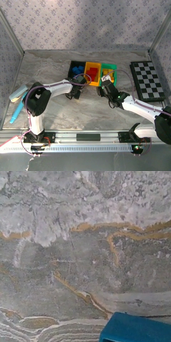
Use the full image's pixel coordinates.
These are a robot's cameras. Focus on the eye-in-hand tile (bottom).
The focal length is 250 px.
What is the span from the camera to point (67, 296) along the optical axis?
3.86 inches

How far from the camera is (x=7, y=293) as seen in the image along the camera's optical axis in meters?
0.107

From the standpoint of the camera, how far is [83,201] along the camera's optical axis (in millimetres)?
91

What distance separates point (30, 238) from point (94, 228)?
26 mm

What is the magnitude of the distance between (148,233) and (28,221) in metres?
0.045

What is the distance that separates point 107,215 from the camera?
0.088 meters

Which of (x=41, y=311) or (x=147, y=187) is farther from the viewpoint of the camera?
(x=41, y=311)

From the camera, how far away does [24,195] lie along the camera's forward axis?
3.86 inches

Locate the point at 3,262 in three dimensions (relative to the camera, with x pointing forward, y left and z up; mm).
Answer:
(105, 32, -3)

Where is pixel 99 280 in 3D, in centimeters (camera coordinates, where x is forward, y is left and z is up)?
(9.2, -0.5, -0.9)

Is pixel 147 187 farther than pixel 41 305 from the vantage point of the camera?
No

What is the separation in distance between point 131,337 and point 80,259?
35 millimetres

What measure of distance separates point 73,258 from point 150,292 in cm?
3.1

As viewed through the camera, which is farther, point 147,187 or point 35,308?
point 35,308

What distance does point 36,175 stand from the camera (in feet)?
0.313

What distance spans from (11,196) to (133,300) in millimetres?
60

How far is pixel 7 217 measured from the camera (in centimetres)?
10.2

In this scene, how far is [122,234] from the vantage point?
87mm

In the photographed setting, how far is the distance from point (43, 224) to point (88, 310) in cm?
3.7

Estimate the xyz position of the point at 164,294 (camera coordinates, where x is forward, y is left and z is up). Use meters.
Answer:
(0.085, -0.028, -0.013)

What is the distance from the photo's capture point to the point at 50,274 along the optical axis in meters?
0.099
